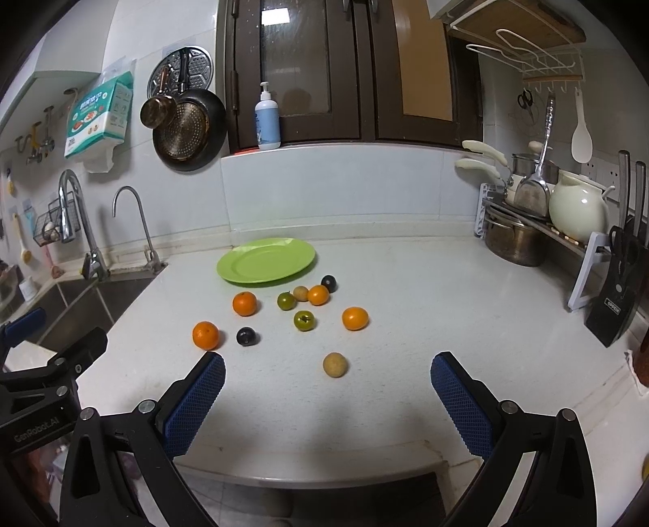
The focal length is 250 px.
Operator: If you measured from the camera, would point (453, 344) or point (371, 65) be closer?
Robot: point (453, 344)
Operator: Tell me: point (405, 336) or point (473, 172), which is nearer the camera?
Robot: point (405, 336)
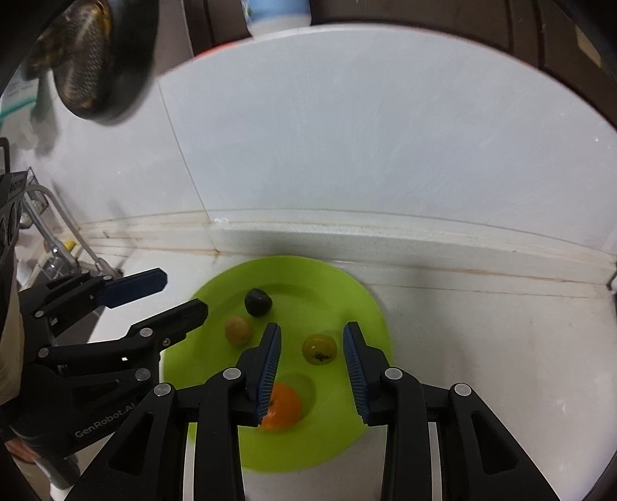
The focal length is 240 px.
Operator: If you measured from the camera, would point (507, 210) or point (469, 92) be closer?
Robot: point (469, 92)
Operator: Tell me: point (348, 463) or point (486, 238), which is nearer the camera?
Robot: point (348, 463)
